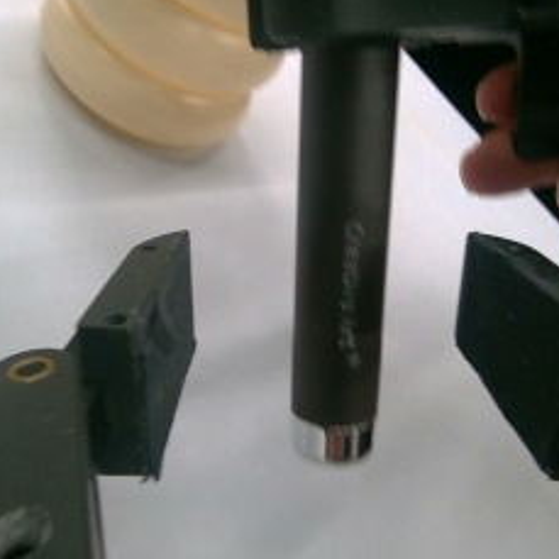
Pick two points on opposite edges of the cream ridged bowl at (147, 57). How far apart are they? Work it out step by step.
True size ≈ 9.8 cm
Opposite edges: (50, 62), (279, 62)
Size in the image = 279 - 50 = 229 px
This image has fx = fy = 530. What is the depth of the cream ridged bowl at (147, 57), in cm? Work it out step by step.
Distance from the camera = focal length × true size / size in the image = 530 × 9.8 / 229 = 22.7 cm
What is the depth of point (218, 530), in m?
0.157
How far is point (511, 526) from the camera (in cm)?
22.8
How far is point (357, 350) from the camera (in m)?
0.109
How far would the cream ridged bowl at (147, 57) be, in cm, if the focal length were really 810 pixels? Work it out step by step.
Distance from the camera = focal length × true size / size in the image = 810 × 9.8 / 229 = 34.7 cm
